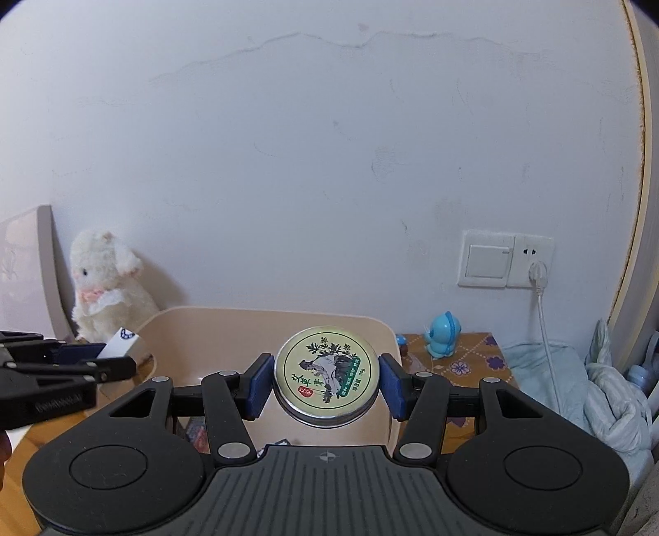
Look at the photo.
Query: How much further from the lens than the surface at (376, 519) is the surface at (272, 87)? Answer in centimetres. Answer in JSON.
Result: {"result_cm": 30.3}
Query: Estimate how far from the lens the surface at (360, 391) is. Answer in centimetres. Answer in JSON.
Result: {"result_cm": 12.1}
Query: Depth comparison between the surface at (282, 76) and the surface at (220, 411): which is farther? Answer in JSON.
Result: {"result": "surface at (282, 76)"}
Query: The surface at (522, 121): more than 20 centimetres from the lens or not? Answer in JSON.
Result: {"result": true}
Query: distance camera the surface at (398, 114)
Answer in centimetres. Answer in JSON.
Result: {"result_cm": 34.8}
